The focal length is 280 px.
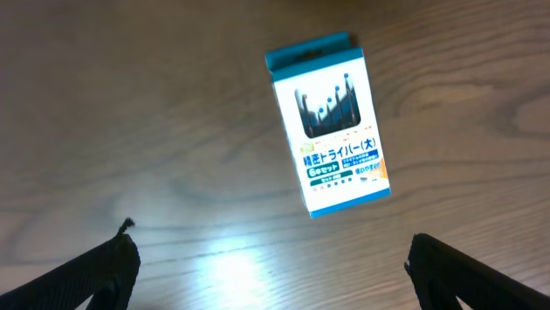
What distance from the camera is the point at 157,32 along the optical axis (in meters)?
0.232

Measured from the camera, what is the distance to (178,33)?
233 millimetres

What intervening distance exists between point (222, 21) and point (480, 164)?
27.9cm

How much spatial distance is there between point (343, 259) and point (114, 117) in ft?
0.835

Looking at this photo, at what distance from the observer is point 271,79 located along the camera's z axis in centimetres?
24.6

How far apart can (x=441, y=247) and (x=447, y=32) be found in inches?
9.48

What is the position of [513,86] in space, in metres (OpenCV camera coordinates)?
(0.225, -0.065, 0.268)

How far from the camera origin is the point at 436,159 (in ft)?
0.902

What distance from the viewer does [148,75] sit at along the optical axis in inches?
9.37

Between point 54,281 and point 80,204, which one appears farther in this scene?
point 80,204

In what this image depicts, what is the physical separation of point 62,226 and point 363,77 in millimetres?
300

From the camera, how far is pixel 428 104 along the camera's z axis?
264mm

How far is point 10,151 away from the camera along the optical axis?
240mm

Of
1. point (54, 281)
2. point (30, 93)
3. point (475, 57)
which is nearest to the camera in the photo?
point (54, 281)

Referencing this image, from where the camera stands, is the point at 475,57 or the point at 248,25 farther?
the point at 475,57

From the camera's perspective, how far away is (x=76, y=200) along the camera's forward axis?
0.830 feet

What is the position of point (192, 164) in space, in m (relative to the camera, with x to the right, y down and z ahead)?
(-0.075, 0.009, 0.256)

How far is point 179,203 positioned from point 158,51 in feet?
0.443

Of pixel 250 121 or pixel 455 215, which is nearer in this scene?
pixel 250 121

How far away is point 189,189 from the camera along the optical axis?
260mm

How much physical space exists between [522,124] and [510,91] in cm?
3.6

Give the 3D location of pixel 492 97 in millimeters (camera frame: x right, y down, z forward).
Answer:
(206, -55, 268)

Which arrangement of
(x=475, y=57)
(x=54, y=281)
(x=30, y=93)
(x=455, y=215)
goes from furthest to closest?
(x=455, y=215) > (x=475, y=57) > (x=30, y=93) > (x=54, y=281)
